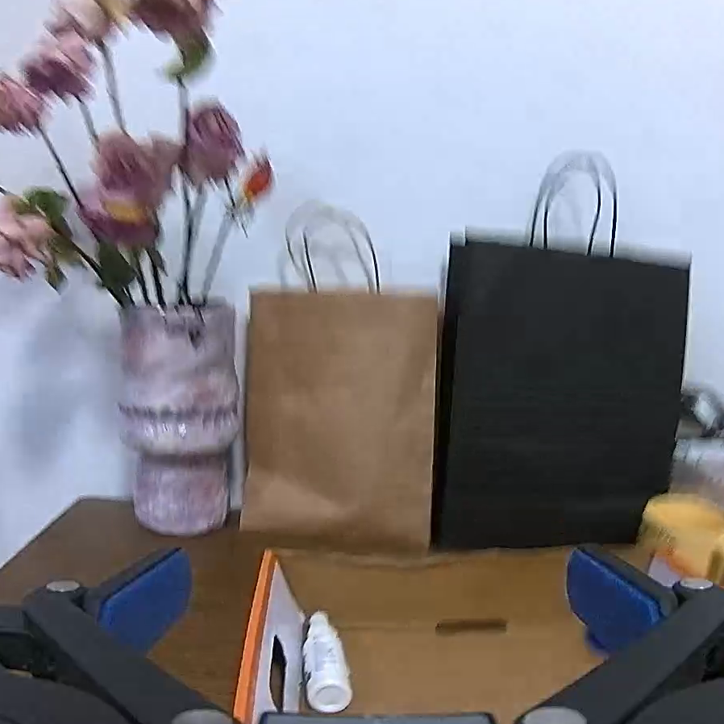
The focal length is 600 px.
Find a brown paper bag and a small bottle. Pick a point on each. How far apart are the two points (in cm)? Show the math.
Brown paper bag: at (341, 368), depth ≈ 63.6 cm
Small bottle: at (327, 688), depth ≈ 35.6 cm
Gap across the image ≈ 22.0 cm
Depth gap = 63.6 − 35.6 = 28.0 cm
Total distance = √(gap across the image² + depth gap²) = √(22.0² + 28.0²) = 35.6 cm
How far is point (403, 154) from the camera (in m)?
0.649
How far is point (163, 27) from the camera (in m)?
0.347
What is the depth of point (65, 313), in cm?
67.5
